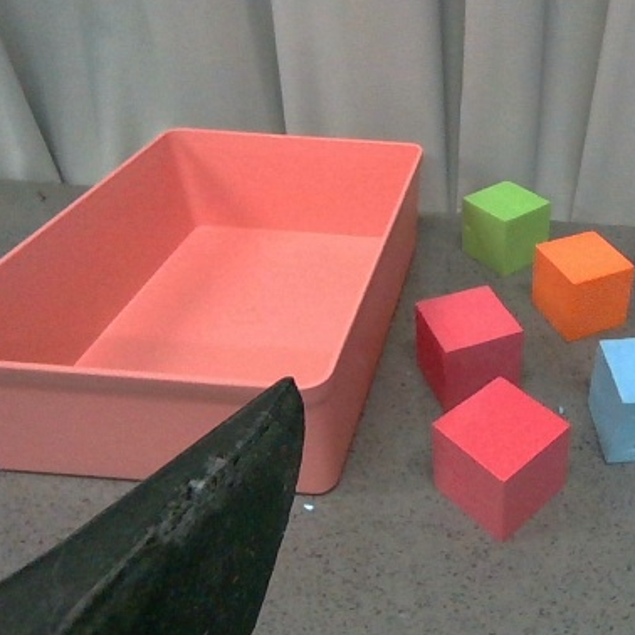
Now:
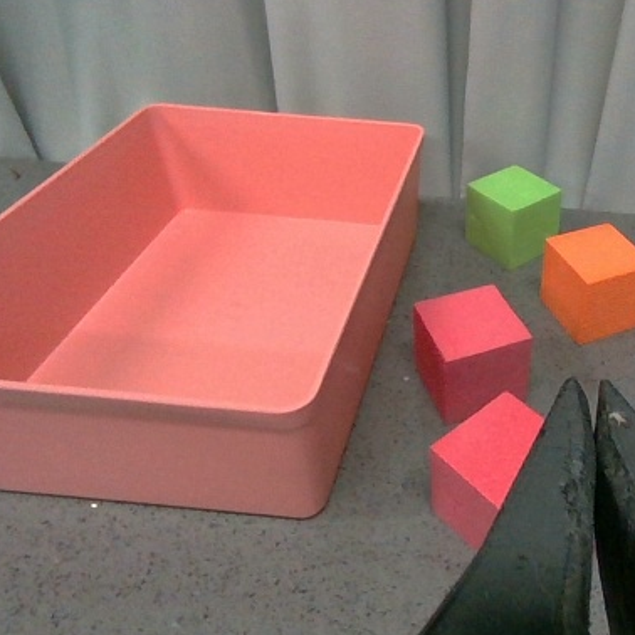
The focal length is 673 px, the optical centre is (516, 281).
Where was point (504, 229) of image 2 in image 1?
[498, 238]
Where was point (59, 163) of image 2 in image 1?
[84, 186]
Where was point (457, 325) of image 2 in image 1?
[455, 320]
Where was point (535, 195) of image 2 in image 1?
[525, 207]
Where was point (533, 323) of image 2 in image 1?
[525, 323]
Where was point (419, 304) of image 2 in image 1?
[420, 304]
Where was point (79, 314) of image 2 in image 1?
[108, 320]
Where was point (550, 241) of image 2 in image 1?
[539, 247]
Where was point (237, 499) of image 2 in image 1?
hidden
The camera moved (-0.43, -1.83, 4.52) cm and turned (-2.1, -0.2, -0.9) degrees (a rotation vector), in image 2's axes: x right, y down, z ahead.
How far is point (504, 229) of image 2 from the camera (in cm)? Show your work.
Same point in image 1: (498, 238)
Lens distortion: small
Without the rotation = (498, 238) rotated by (2.1, 0.2, 0.9) degrees = (501, 213)
Shift in y = 213 − 229 = -16 px
Pixels from centre = 213 − 281 = -68 px
Depth = (focal length × move down − pixels from centre × move ahead) ÷ shift = (673 × (-1.83) − (-68) × 4.52) ÷ (-16) = (-1231.59 − (-307.36)) ÷ (-16) = -924.23 ÷ (-16) = 57.8 cm
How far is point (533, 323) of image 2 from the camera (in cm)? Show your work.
Same point in image 1: (525, 323)
Lens distortion: small
Without the rotation = (525, 323) rotated by (2.1, 0.2, 0.9) degrees = (527, 298)
Shift in y = 298 − 323 = -25 px
Pixels from centre = 298 − 281 = 17 px
Depth = (focal length × move down − pixels from centre × move ahead) ÷ shift = (673 × (-1.83) − 17 × 4.52) ÷ (-25) = (-1231.59 − 76.84) ÷ (-25) = -1308.43 ÷ (-25) = 52.3 cm
